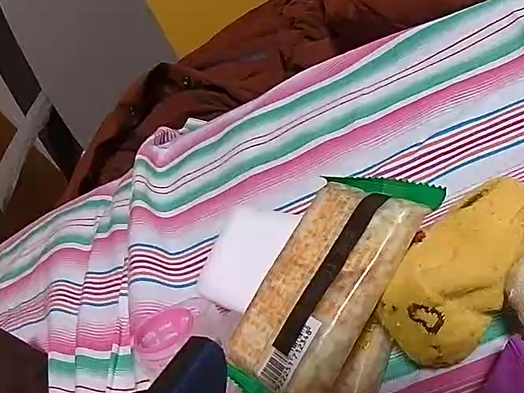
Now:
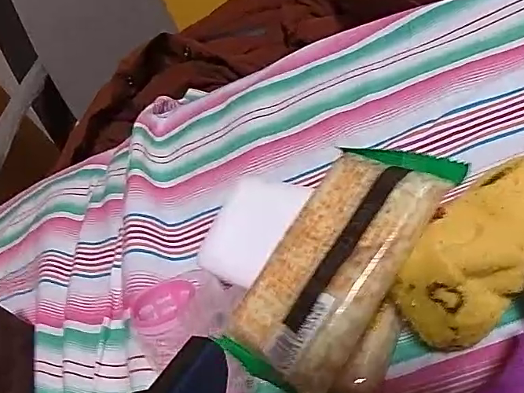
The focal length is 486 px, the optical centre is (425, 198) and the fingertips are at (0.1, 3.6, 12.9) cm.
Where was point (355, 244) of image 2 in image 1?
[339, 270]
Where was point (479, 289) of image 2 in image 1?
[458, 309]
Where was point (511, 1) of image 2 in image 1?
[494, 20]
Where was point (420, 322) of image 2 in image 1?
[405, 342]
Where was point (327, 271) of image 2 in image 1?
[313, 297]
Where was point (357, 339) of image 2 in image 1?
[344, 359]
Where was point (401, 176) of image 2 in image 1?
[381, 203]
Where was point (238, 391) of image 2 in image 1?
out of view
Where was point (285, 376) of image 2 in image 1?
out of view
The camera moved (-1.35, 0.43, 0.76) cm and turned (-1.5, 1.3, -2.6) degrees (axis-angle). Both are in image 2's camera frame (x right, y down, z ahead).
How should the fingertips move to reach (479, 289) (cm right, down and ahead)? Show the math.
In image 1: (458, 309)
Lens distortion: small
With the camera's turn undone = (458, 309) rotated by (1.5, -1.3, 2.6) degrees = (442, 297)
Disparity in x = 442 - 479 = -37 px
Pixels from centre = 442 - 425 = 17 px
Depth = (focal length * move right - pixels from centre * move ahead) / disparity = (486 * (-1.35) - 17 * 0.76) / (-37) = (-656.1 - 12.92) / (-37) = -669.02 / (-37) = 18.1 cm
Right of the camera = (x - centre x) * depth / focal length = (479 - 425) * 18.1 / 486 = 2.0 cm
Down from the camera = (y - centre y) * depth / focal length = (289 - 198) * 18.1 / 486 = 3.4 cm
Offset = (right, down, depth) - fingertips = (2.0, 3.4, 18.1) - (0.1, 3.6, 12.9) = (1.9, -0.2, 5.2) cm
Between the fingers? no
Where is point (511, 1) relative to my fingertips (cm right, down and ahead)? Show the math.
In image 1: (494, 20)
Lens distortion: too large to triangulate
Depth by eye ≈ 32.3 cm
Right of the camera ≈ 6.2 cm
Down from the camera ≈ -14.0 cm
Offset = (right, down, depth) - fingertips = (6.2, -14.0, 32.3) - (0.1, 3.6, 12.9) = (6.1, -17.6, 19.4) cm
Between the fingers? no
